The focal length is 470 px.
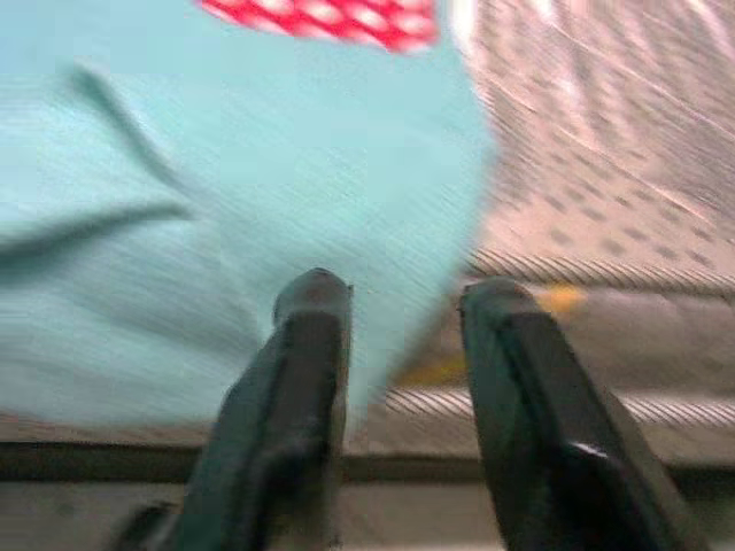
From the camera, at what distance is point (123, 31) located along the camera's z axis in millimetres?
199

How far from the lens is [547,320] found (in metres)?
0.077

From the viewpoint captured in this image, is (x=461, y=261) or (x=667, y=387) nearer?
(x=461, y=261)

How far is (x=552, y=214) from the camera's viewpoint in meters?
0.200

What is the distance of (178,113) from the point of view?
171 mm

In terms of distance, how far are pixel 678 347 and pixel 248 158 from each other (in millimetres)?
189

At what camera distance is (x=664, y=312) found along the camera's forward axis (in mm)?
188

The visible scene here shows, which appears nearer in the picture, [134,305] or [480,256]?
[134,305]

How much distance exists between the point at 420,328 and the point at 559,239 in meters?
0.074

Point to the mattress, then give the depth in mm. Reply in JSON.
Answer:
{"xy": [610, 171], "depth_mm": 228}

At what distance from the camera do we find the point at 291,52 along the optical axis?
8.54 inches

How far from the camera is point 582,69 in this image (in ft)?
0.924

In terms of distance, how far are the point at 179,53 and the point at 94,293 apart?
11.6cm

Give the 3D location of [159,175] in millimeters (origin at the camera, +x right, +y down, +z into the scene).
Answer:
(-66, -31, 150)

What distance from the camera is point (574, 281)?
0.597 ft

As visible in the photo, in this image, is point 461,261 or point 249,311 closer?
point 249,311

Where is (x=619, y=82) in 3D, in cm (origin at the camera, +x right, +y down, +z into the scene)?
(15.2, -11.4, 28.1)
